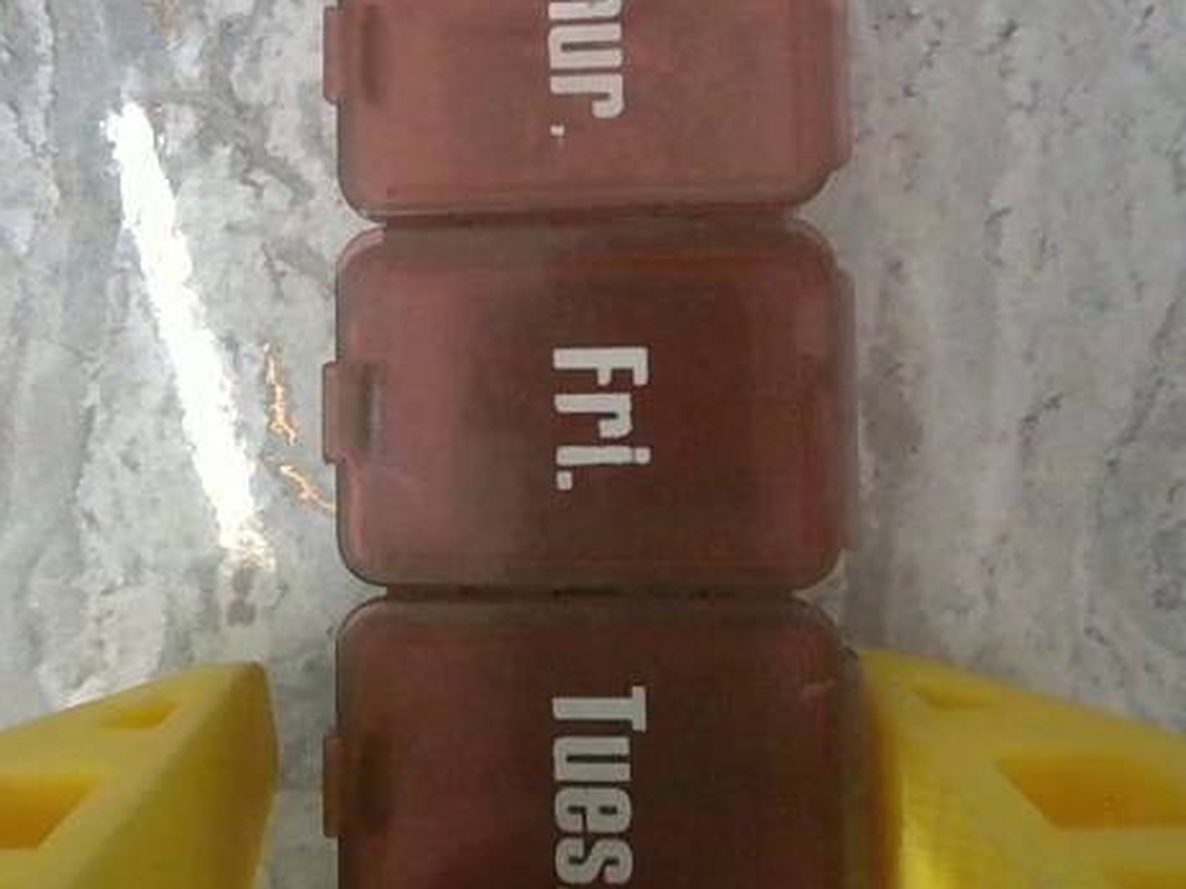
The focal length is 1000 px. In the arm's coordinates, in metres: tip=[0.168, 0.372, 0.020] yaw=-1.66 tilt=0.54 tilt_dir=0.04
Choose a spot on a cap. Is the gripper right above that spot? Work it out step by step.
Cap: at (567, 34)
Spot straight below the gripper: (545, 702)
Gap right in the image ≈ 0.004 m
Gap up in the image ≈ 0.059 m
Image right, in the arm's axes = (cos(yaw), sin(yaw)) = (cos(-1.66), sin(-1.66)) = (-0.089, -0.996)
Image up, in the arm's axes = (-sin(yaw), cos(yaw)) = (0.996, -0.089)
Move = gap right × image right + gap up × image up = 0.004 × (-0.089, -0.996) + 0.059 × (0.996, -0.089) = (0.058, -0.009) m
Goal = tip + move = (0.168, 0.372) + (0.058, -0.009) = (0.226, 0.363) m
Length of the move = √(0.058² + (-0.009)²) = 0.059 m
Lined up (within 0.02 m)? 0.059 ≥ 0.02, so no
